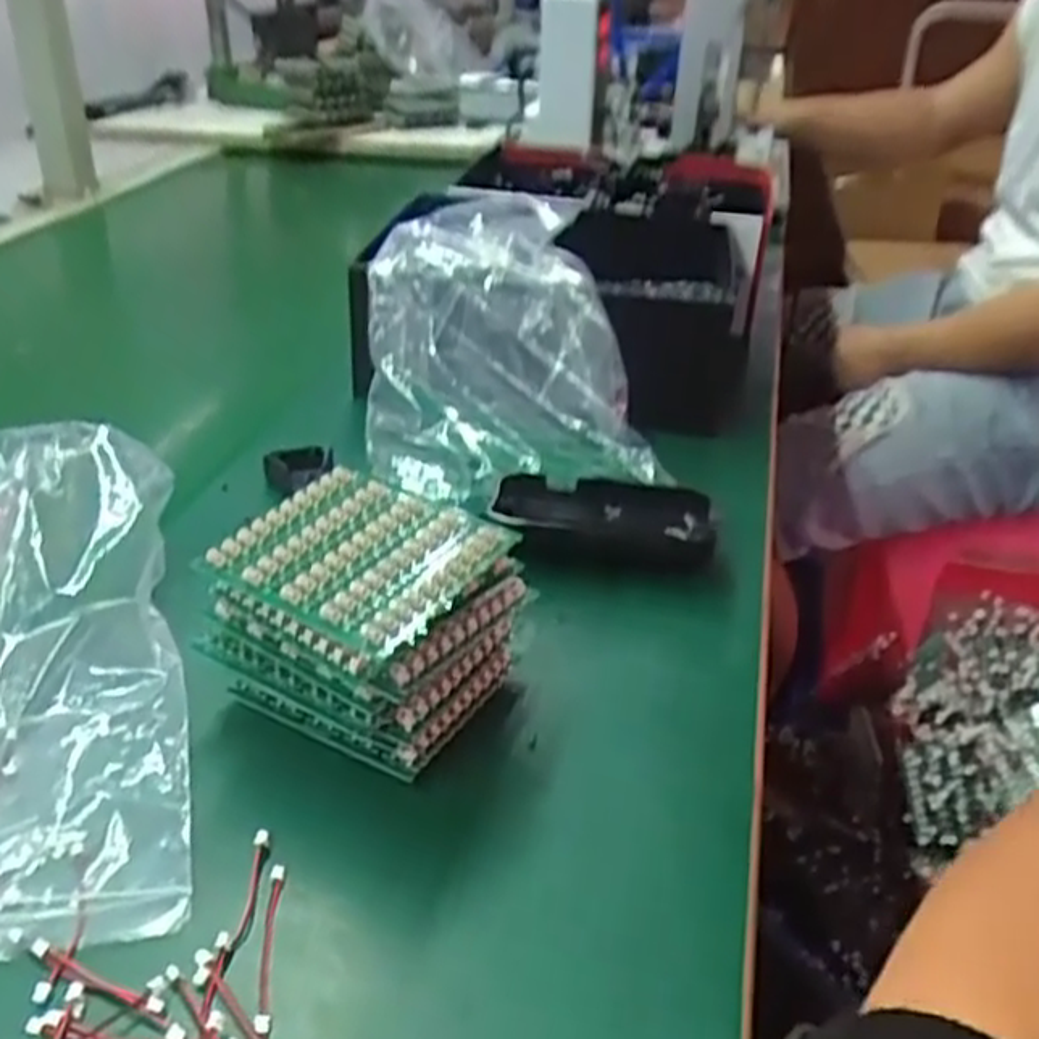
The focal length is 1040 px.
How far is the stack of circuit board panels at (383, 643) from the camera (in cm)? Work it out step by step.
Edges: (206, 549), (499, 689)
Actual size ≈ 12.4 cm
Apparent size = √((499 − 206)² + (689 − 549)²) = 325 px
Distance from the camera = focal length × actual size / apparent size = 1040 × 12.4 / 325 = 39.7 cm
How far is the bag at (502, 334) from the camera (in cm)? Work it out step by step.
Edges: (484, 196), (484, 510)
Actual size ≈ 18.1 cm
Apparent size = 510 − 196 = 314 px
Distance from the camera = focal length × actual size / apparent size = 1040 × 18.1 / 314 = 59.9 cm
